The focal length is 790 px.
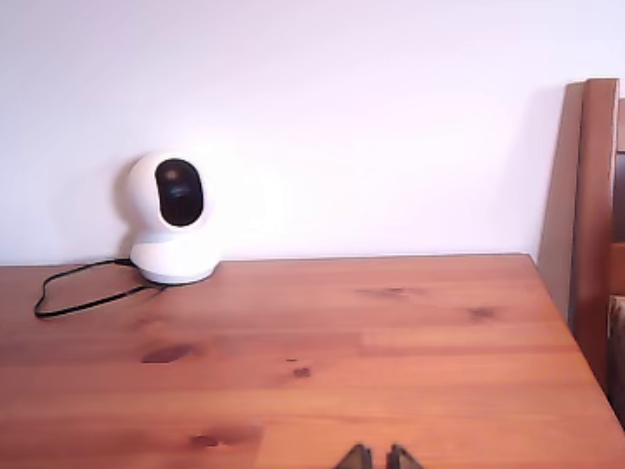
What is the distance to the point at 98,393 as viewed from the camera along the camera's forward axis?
1.899 ft

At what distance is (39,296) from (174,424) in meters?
0.31

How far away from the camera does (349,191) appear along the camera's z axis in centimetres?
80.3

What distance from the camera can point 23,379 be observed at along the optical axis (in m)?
0.61

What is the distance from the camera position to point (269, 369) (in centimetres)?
60.2

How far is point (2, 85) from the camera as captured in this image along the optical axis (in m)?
0.79

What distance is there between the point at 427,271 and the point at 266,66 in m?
0.25

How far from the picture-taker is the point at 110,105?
791mm

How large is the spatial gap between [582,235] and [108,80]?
482 millimetres

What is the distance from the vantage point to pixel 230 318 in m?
0.70

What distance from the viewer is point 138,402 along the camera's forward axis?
0.56 m

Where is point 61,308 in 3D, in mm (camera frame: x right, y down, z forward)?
(-232, 70, 750)

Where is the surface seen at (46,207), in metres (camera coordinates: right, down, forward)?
(-0.269, -0.026, 0.828)

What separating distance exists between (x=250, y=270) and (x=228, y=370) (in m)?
0.24

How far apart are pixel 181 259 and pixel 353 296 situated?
0.17 meters

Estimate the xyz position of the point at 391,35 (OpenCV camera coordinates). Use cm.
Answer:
(7.4, -18.5, 75.5)

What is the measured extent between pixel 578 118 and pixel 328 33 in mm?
254

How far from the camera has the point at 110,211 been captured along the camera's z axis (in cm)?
82.5
